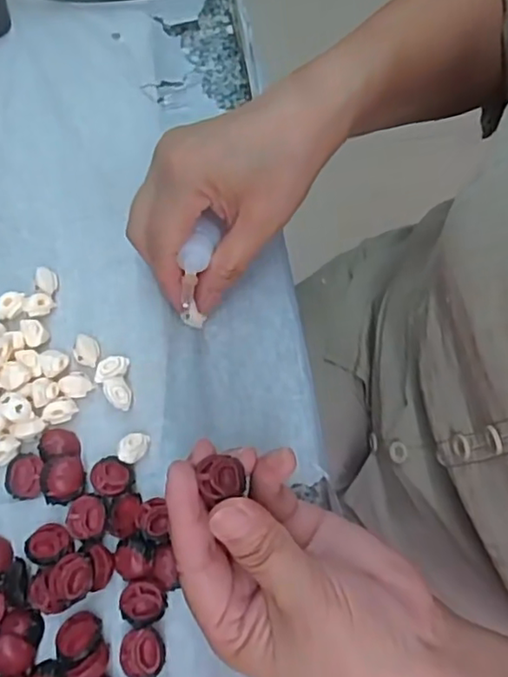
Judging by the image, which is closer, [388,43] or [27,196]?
[388,43]

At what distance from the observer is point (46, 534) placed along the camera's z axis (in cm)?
26.8

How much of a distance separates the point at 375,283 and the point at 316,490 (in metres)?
0.189

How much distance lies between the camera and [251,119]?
27.7 cm

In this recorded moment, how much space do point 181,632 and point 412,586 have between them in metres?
0.099

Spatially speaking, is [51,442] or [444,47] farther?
[444,47]

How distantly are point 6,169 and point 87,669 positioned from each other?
0.862 feet

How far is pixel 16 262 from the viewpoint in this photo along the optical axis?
323 mm

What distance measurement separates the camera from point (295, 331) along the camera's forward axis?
1.050 ft

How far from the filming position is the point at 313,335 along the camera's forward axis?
0.430 metres

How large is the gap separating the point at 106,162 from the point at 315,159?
13.4cm

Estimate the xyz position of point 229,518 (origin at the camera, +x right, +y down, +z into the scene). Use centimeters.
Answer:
(-0.9, 6.4, 21.8)

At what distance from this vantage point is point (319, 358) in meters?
0.419

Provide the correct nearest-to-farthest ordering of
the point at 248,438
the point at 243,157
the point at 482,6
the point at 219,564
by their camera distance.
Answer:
the point at 219,564 → the point at 243,157 → the point at 248,438 → the point at 482,6

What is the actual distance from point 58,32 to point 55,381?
236 millimetres

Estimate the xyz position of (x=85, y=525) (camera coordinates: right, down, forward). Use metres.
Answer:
(-0.076, 0.084, 0.272)

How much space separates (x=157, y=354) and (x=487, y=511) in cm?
17.0

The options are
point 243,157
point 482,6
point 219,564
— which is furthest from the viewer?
point 482,6

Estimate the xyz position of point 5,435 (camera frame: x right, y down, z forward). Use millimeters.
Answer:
(-118, 46, 283)

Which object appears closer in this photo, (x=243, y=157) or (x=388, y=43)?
(x=243, y=157)

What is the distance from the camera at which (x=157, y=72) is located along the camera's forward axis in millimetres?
369

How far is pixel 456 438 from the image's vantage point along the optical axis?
288 millimetres

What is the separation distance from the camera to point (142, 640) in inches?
10.08
